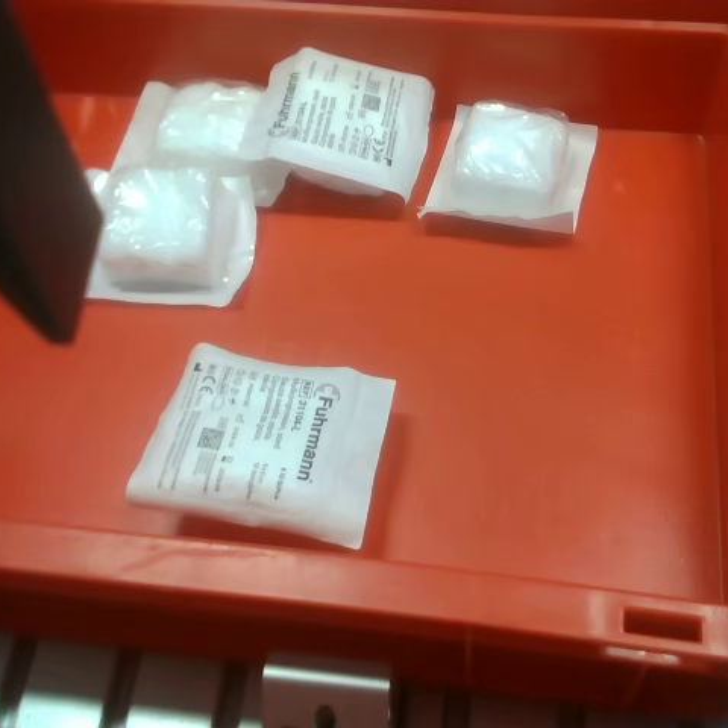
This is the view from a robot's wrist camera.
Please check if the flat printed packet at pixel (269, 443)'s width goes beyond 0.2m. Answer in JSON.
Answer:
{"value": false}
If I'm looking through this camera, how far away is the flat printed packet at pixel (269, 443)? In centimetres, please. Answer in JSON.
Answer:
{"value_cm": 34.4}
